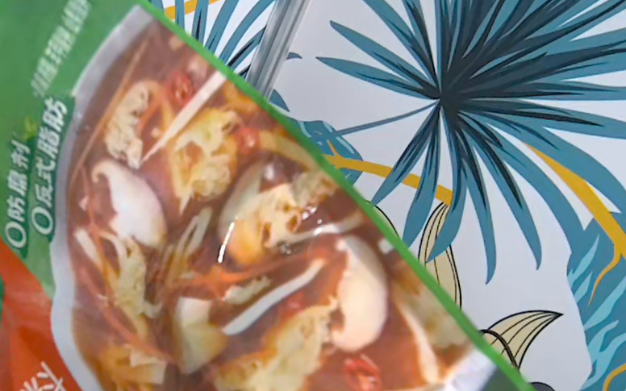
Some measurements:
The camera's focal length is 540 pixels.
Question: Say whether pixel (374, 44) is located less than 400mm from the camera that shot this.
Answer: nope

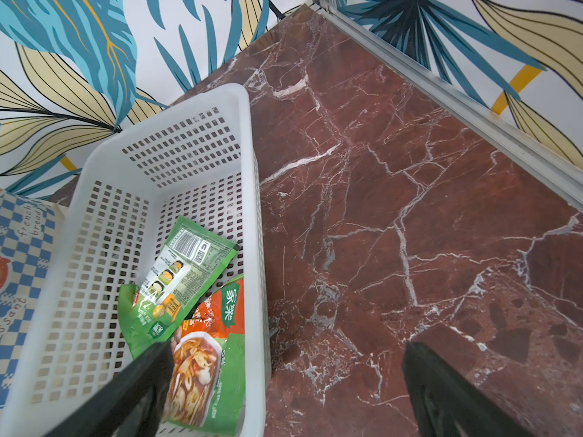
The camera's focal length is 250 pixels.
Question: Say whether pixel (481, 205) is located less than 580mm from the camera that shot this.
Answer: yep

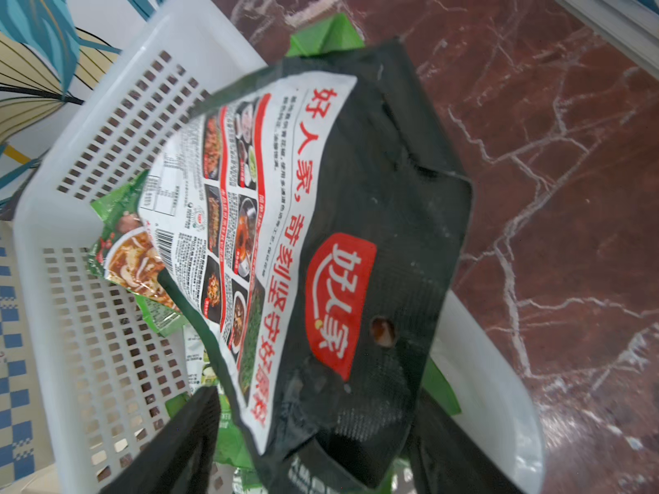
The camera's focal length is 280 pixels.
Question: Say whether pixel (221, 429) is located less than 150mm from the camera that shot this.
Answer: nope

